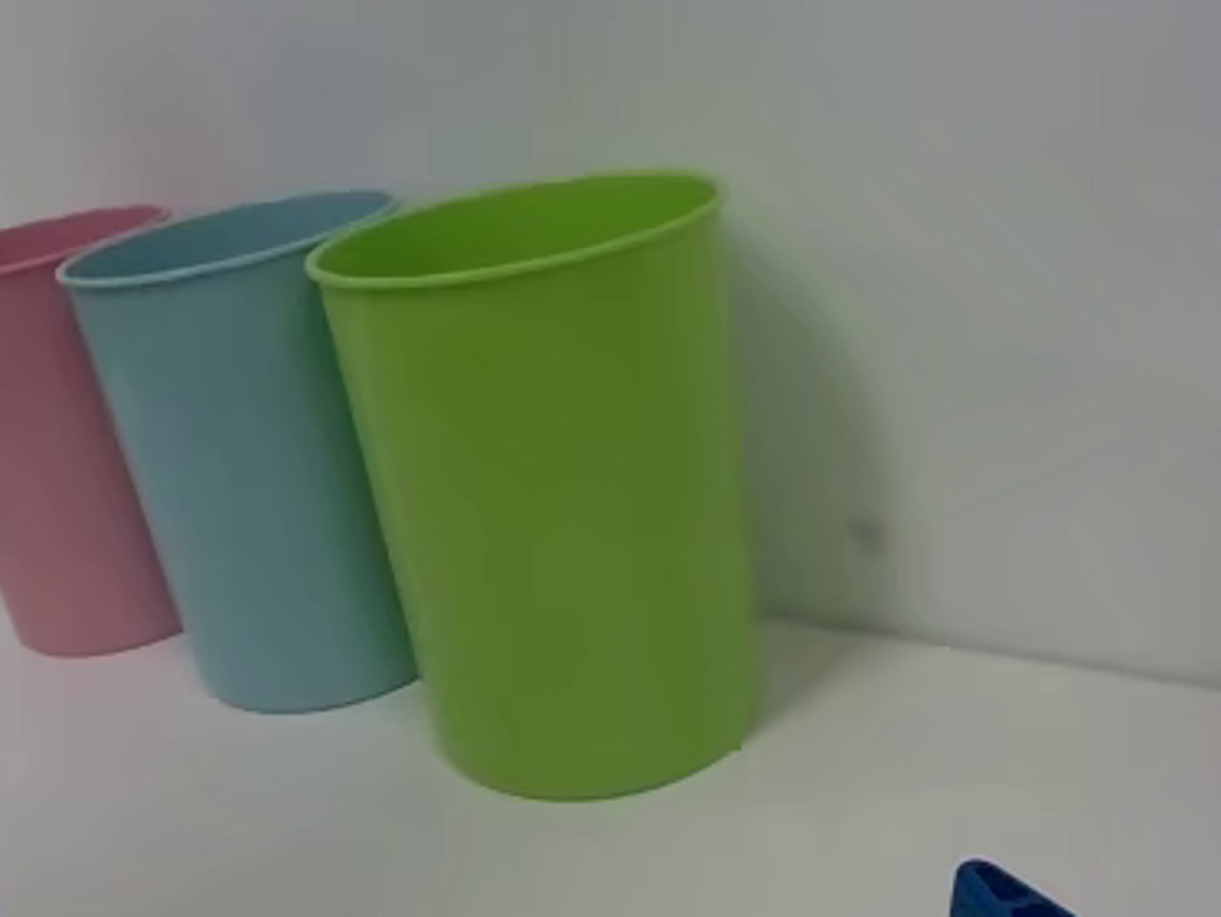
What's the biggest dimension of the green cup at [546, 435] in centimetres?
26.5 centimeters.
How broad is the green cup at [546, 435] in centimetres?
14.0 centimeters.
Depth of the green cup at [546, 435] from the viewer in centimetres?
45.4 centimeters.
